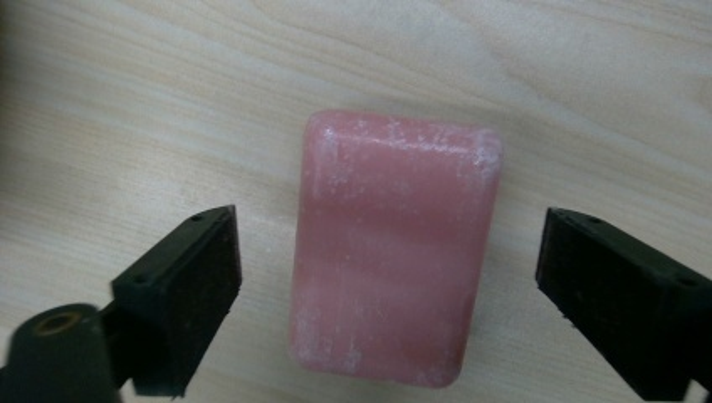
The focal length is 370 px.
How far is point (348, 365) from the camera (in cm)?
10.4
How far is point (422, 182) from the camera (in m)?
0.093
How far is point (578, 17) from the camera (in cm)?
10.9
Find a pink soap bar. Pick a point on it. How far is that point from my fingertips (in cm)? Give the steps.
Where the fingertips would meet: pixel (384, 222), depth ≈ 11.2 cm
Pink soap bar: pixel (402, 173), depth ≈ 9.3 cm
Forward = object depth − fingertip depth = 9.3 − 11.2 = -1.9 cm
Right of the fingertips ≈ 0.3 cm
Down from the fingertips ≈ -1.3 cm
Total distance = √(forward² + right² + down²) = √((-1.9)² + 0.3² + (-1.3)²) = 2.3 cm
